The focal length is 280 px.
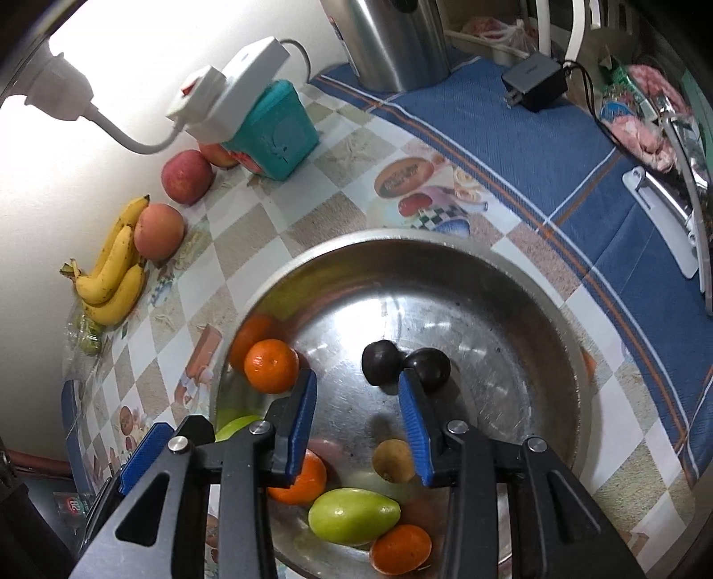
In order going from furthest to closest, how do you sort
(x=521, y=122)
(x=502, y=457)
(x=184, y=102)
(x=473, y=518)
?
(x=521, y=122) → (x=184, y=102) → (x=502, y=457) → (x=473, y=518)

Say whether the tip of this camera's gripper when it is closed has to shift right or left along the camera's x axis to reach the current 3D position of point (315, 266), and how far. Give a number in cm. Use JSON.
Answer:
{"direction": "left", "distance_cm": 2.6}

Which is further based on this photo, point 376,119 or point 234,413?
point 376,119

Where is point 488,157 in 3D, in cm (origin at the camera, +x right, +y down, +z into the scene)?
(11.1, -12.4, 18.3)

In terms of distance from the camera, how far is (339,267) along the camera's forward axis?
0.563ft

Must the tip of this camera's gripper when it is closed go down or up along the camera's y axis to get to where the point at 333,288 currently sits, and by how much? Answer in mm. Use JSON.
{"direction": "up", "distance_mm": 48}

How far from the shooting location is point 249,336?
0.18 m

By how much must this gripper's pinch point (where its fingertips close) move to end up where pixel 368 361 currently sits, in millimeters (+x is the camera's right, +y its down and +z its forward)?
(6, -6, 20)

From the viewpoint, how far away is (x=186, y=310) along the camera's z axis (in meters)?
0.24

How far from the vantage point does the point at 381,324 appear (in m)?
0.17

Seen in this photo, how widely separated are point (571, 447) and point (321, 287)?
17.9cm

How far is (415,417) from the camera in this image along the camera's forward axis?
8.4 centimetres

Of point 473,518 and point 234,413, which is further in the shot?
point 234,413

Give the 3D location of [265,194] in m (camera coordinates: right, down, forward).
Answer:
(-0.092, -0.114, 0.252)

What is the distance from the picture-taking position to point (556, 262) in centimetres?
14.5

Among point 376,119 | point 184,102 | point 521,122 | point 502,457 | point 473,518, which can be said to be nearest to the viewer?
point 473,518

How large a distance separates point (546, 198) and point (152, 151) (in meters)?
0.29

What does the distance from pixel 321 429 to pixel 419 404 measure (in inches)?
4.07

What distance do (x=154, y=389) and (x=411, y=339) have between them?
280 millimetres

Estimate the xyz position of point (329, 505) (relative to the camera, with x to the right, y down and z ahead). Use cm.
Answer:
(-1.4, 11.2, 12.3)

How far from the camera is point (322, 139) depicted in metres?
0.25

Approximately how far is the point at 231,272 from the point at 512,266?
22.5 cm

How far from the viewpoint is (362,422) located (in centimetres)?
16.2

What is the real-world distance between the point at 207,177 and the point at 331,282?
26.1cm

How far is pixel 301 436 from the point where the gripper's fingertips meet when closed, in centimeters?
5.1

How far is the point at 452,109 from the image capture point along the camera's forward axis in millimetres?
211

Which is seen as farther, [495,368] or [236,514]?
[495,368]
